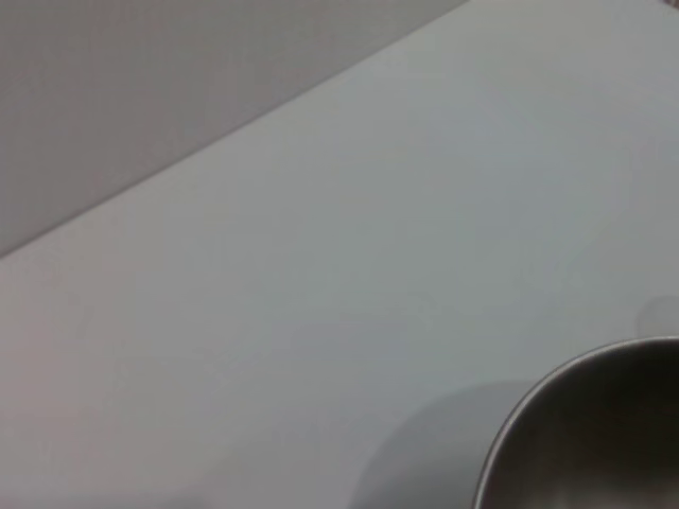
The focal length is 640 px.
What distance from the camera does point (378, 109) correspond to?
1.594 ft

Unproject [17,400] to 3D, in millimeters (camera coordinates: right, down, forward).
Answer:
(-145, 66, 302)

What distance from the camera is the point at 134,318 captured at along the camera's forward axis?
0.338 metres

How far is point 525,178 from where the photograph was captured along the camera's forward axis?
455mm

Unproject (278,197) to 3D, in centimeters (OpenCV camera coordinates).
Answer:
(-3.4, -3.8, 41.1)

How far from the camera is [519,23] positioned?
601mm

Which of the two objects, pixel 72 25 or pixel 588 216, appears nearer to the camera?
pixel 72 25

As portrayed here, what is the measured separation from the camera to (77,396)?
307 mm

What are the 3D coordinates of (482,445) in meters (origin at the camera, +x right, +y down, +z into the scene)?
(0.073, 0.092, 0.316)

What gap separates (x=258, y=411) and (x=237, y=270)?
0.089 meters

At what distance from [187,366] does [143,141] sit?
14.0cm

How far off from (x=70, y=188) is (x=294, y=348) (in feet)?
0.498

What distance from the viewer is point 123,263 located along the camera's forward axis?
36.1 cm

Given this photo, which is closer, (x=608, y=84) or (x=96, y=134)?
(x=96, y=134)

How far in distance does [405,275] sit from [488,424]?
0.327ft

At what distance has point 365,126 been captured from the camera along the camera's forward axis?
471 mm

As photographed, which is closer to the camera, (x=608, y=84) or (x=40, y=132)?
(x=40, y=132)

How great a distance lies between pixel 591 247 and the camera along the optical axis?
0.417 metres

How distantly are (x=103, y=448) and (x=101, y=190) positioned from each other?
0.507 ft

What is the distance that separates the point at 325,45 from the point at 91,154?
194 millimetres

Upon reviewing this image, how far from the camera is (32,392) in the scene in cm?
30.5
